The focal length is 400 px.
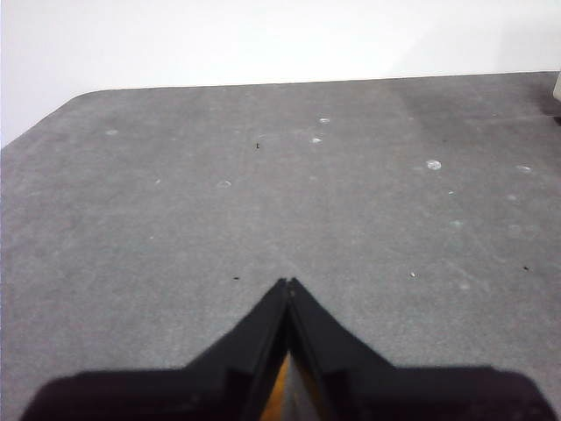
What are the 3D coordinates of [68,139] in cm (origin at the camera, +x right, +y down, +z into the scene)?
(-30.2, -9.9, 55.4)

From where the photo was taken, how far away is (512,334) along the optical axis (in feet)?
0.831

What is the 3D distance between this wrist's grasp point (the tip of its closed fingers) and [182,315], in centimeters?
17.8

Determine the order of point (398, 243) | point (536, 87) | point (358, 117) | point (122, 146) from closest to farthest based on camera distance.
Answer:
point (398, 243) < point (122, 146) < point (358, 117) < point (536, 87)

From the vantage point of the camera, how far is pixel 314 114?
0.596 m

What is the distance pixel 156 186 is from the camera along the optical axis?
0.435m

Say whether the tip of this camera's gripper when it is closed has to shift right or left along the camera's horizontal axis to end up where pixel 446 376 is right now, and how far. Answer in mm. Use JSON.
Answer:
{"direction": "right", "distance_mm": 21}

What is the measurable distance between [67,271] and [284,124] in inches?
13.71

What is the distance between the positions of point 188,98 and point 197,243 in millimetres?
411

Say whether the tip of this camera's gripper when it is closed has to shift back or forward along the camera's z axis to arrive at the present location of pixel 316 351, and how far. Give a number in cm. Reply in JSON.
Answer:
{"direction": "back", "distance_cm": 3.9}

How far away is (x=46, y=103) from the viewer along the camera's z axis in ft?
2.452

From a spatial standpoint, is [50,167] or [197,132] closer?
[50,167]

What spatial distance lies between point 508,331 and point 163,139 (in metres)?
0.454

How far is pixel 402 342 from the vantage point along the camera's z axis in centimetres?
25.2

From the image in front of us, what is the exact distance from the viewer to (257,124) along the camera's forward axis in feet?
1.876

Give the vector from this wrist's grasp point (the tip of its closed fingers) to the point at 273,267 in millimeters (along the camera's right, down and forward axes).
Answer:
(-12, 16, 193)

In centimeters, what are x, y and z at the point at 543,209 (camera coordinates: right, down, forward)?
(23.3, -0.2, 36.5)

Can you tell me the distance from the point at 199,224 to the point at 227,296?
0.100 meters

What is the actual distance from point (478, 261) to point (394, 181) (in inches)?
5.27

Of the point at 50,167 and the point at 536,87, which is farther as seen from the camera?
the point at 536,87

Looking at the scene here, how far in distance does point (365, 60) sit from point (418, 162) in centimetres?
34.2

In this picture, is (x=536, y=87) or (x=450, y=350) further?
(x=536, y=87)

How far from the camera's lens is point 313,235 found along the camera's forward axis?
0.348 m

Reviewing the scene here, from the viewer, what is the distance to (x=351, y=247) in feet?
1.089

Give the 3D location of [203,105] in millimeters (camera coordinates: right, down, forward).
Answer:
(-136, -172, 652)

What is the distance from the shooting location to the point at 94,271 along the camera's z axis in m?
0.322

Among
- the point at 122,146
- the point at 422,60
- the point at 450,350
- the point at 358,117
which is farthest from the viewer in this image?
the point at 422,60
